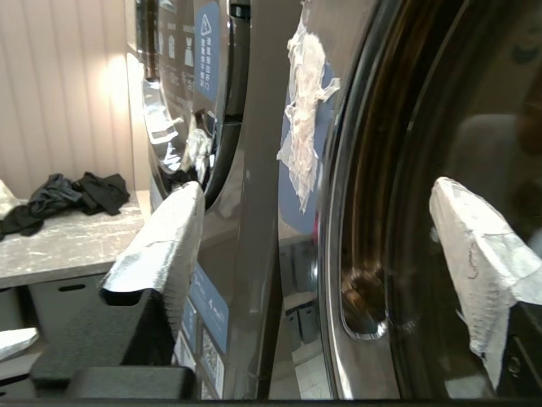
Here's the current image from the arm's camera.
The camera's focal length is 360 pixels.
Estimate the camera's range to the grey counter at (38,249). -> About 1145 mm
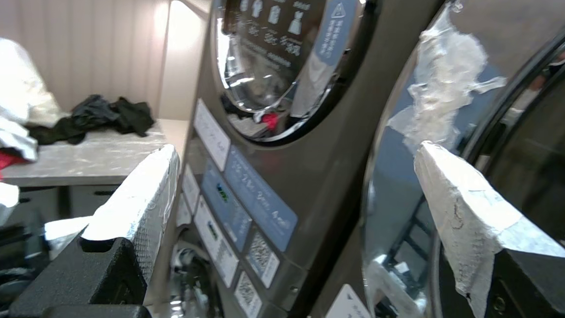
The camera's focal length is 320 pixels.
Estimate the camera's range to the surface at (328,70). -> About 472 mm
